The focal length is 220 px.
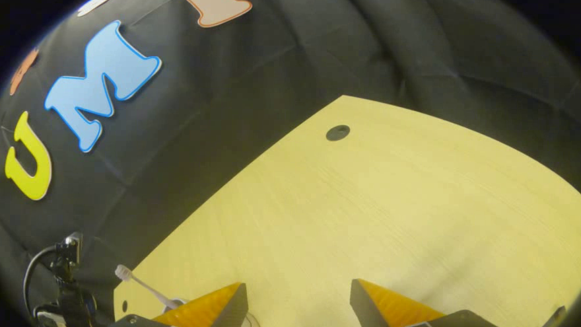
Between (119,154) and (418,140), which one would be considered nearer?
(418,140)

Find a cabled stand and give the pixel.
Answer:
[67,281]

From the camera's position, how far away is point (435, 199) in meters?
0.223

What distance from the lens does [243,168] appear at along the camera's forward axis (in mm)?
587

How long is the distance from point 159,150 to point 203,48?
0.308 metres

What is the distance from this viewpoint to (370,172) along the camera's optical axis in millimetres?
315

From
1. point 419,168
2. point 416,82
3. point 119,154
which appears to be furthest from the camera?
point 416,82

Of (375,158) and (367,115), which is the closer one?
(375,158)

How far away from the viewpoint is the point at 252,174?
49.8 cm

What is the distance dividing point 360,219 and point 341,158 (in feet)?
0.486

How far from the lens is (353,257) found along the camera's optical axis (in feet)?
0.736

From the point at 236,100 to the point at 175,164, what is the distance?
0.243 m

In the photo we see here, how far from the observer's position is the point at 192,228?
1.498 ft

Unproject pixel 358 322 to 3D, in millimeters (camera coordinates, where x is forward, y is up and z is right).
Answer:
(156, -189, 74)

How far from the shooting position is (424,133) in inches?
12.39

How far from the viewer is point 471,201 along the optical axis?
0.189 m

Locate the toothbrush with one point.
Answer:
(140,284)

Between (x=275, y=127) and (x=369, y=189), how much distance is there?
14.32 inches

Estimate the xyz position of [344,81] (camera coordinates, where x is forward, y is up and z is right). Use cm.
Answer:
(59.4, 29.0, 16.0)
